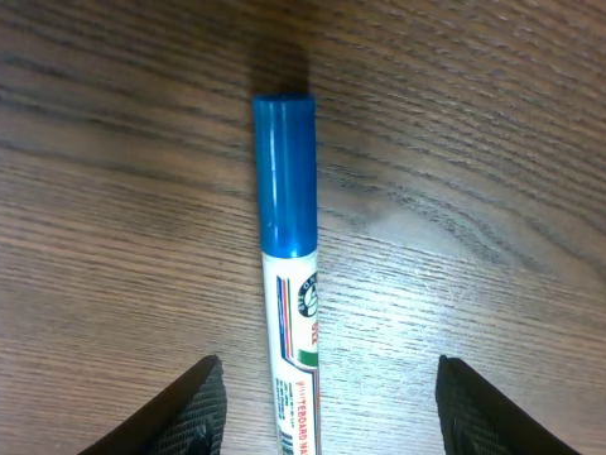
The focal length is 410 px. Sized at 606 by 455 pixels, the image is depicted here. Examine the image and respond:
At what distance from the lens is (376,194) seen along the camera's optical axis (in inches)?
4.44

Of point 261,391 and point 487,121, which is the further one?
point 261,391

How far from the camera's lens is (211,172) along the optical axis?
10.9 cm

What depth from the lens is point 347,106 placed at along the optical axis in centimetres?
10.2

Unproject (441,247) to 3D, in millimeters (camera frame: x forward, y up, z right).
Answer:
(121, -6, 42)

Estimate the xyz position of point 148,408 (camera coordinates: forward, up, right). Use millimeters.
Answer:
(70, -30, -25)

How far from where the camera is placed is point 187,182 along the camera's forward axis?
11.0cm

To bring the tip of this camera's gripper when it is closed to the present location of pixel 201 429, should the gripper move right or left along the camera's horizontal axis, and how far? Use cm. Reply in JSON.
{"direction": "left", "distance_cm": 2.7}

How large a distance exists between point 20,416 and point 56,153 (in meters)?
0.096

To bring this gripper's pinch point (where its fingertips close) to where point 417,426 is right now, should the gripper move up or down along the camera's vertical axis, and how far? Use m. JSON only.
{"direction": "down", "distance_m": 0.043}

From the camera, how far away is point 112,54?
0.096 metres

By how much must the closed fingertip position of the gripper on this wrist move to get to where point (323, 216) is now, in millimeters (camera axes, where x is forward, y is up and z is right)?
(21, 38, -1)

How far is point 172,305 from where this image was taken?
126 mm

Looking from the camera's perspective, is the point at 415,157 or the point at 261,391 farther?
the point at 261,391

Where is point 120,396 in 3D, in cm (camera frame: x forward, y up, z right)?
(14.2, -5.7, -6.1)

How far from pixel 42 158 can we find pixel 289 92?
6.4 centimetres

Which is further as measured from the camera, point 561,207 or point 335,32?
point 561,207

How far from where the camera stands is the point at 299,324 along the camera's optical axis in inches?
4.47

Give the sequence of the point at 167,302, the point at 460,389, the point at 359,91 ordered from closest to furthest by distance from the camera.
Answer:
the point at 460,389
the point at 359,91
the point at 167,302

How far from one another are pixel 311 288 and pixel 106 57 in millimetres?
74

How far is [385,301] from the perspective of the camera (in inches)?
5.07

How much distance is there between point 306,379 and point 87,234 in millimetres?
74

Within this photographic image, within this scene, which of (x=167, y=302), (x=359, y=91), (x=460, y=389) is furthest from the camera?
(x=167, y=302)

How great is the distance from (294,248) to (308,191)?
1.5cm

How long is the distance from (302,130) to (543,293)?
98mm

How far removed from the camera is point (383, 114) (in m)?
0.103

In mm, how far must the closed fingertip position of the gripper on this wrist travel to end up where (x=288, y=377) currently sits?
32
